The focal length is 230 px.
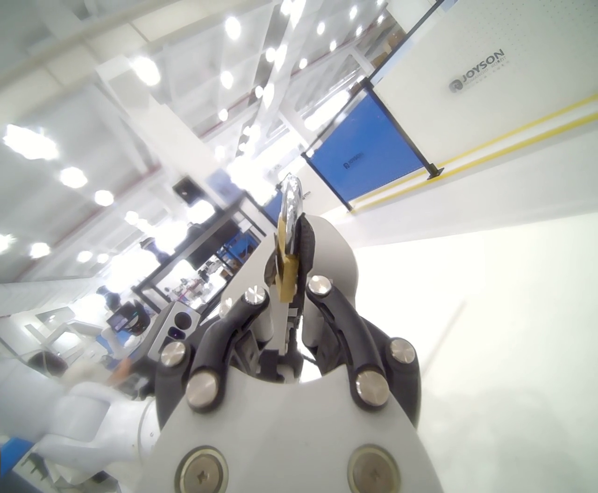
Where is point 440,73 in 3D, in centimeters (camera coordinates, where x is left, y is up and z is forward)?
(-111.5, 123.3, 162.4)

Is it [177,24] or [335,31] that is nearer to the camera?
[177,24]

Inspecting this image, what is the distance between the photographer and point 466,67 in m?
1.490

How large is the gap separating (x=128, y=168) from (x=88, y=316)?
306.5cm

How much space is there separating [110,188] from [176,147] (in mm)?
2062

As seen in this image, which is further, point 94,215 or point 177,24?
point 94,215

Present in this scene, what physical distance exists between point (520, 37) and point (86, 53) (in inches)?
130.90

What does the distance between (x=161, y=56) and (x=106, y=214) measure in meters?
2.961

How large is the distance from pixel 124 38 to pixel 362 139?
8.437 feet

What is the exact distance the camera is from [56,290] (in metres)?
4.183

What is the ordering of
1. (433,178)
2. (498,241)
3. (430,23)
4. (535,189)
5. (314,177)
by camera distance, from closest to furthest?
(498,241) → (535,189) → (430,23) → (433,178) → (314,177)

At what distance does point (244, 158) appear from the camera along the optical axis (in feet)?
17.814

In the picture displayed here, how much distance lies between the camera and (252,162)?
5.490m

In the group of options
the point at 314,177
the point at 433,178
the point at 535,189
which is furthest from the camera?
the point at 314,177

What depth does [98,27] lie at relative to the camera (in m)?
1.830

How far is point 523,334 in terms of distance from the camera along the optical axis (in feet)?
0.764

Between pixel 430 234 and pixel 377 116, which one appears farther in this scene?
pixel 377 116

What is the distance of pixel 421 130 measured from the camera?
2.043 m

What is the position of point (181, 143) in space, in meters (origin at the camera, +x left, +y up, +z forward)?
(1.335, 1.082, 2.614)

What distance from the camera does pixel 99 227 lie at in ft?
13.459

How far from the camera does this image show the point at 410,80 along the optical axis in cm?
179.2

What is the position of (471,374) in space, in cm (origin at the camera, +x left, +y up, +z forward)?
(-20.7, -16.2, 24.6)

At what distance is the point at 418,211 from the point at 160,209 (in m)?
5.024
